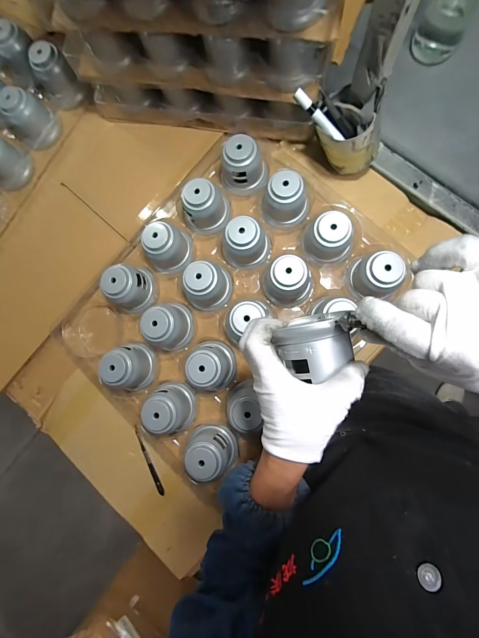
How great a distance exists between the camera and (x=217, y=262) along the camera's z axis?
0.54 m

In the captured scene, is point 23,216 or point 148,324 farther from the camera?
point 23,216

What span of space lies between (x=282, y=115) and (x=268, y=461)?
594 mm

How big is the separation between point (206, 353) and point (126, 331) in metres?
0.20

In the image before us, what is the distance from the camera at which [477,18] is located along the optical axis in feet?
1.78

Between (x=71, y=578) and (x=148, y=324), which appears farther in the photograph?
(x=71, y=578)

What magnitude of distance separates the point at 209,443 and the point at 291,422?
26.2 centimetres

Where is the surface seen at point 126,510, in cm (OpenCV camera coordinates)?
(-21.1, 35.9, 55.1)

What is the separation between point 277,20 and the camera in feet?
1.33

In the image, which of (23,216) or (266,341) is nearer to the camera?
(266,341)

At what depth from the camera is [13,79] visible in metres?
0.65

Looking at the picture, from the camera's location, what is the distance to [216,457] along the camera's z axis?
0.47m

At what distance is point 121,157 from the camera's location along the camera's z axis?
62.8 cm

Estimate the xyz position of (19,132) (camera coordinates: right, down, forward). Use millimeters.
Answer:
(-459, -388, 614)

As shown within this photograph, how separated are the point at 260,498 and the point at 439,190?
58.9 cm

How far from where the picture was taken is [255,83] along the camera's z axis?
1.646ft

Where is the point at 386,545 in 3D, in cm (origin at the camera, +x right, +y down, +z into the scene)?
(9.6, 14.8, 19.2)

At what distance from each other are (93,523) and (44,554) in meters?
0.23

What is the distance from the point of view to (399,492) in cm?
21.9

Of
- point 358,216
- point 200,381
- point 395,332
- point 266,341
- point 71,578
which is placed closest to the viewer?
point 395,332

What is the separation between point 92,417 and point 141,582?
78.4cm

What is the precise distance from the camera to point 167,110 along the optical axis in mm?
580

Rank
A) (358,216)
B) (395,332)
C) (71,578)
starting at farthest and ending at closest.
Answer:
(71,578) > (358,216) > (395,332)
